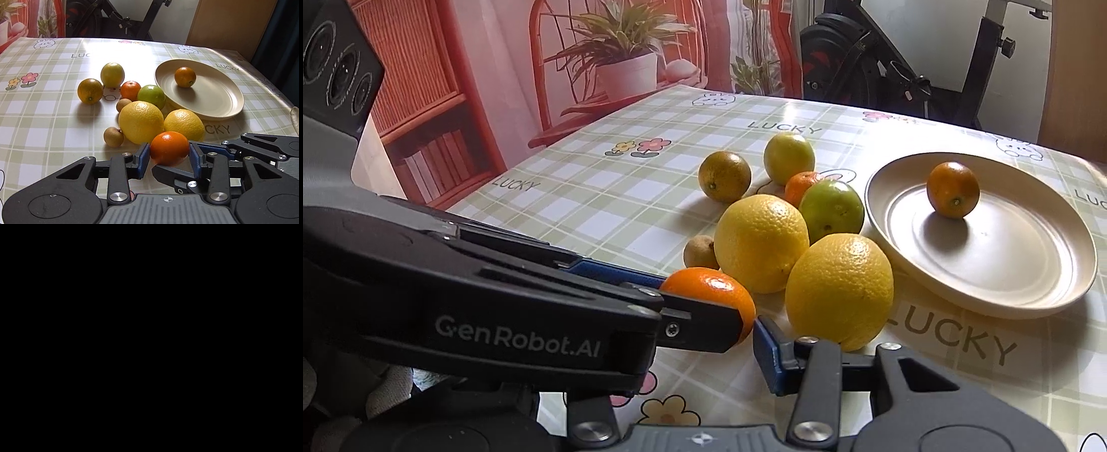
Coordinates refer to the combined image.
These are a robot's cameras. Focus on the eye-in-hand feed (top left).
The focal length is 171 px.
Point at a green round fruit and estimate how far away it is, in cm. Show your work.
Pixel: (151, 96)
Edges: (140, 89), (165, 100)
Span in the image = sqrt((165 - 140)**2 + (100 - 89)**2) = 27 px
Physical span ~ 4.3 cm
Depth = focal length * physical span / span in the image = 171 * 4.3 / 27 = 27.2 cm
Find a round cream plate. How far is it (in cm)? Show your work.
Pixel: (217, 107)
Edges: (154, 73), (243, 107)
Span in the image = sqrt((243 - 154)**2 + (107 - 73)**2) = 95 px
Physical span ~ 18.6 cm
Depth = focal length * physical span / span in the image = 171 * 18.6 / 95 = 33.5 cm
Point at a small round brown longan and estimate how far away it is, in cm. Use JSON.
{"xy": [113, 137], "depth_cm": 20.2}
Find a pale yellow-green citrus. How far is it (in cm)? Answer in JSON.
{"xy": [112, 75], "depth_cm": 28.1}
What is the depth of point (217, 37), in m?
0.675
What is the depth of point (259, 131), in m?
0.308
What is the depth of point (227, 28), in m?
0.638
